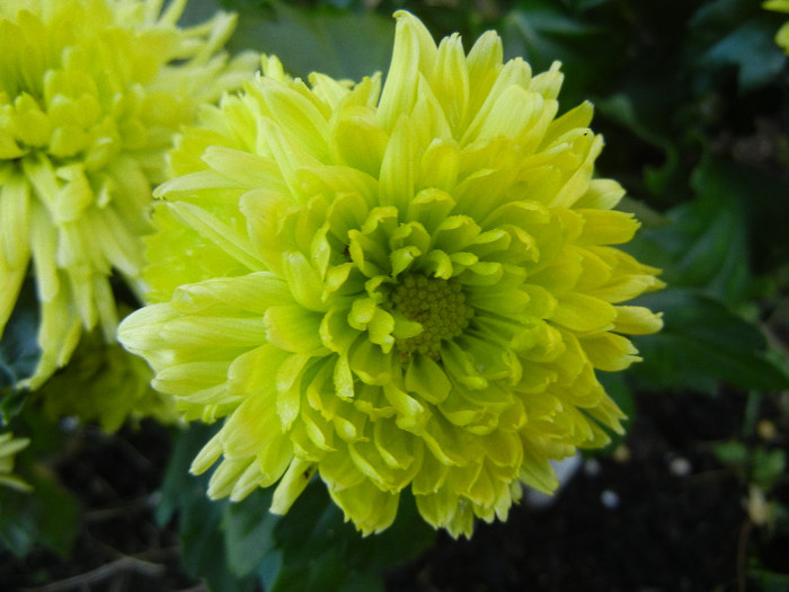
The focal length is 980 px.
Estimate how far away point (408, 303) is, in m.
0.142
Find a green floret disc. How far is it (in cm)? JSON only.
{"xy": [431, 311], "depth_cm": 14.2}
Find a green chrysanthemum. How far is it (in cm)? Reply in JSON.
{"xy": [395, 283], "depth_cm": 14.3}
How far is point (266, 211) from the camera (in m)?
0.128
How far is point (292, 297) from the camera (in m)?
0.134
